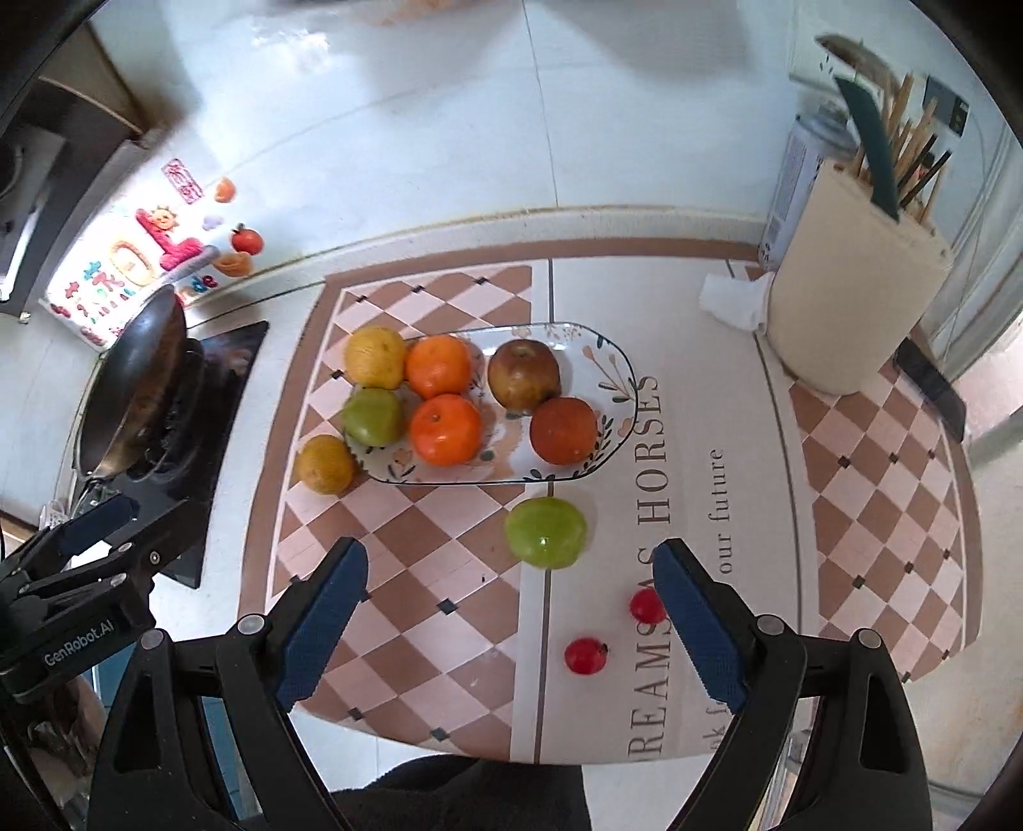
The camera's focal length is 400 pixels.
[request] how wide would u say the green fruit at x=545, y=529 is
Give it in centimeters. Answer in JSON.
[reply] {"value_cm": 6.1}
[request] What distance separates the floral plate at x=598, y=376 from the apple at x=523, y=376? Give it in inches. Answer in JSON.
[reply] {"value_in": 3.3}
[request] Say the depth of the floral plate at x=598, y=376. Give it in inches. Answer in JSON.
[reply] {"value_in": 14.2}
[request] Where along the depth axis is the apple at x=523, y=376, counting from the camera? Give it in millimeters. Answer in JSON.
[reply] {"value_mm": 319}
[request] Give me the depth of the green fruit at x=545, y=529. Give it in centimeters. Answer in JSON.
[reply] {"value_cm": 28.0}
